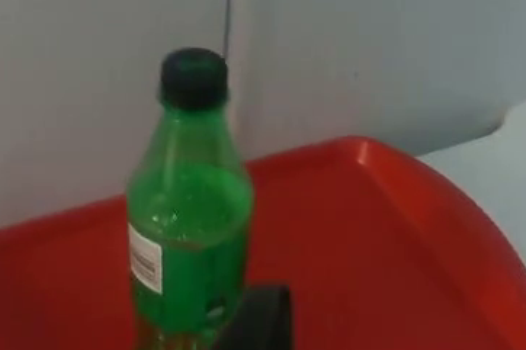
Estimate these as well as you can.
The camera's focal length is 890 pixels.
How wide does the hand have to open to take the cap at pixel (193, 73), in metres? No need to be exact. ~0.03 m
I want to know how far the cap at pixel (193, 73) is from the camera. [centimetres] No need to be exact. ~38 cm
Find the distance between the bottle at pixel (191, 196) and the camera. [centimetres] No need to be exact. ~41 cm
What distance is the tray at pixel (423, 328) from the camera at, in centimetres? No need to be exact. ~59 cm
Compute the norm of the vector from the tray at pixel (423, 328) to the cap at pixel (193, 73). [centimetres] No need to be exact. ~29 cm
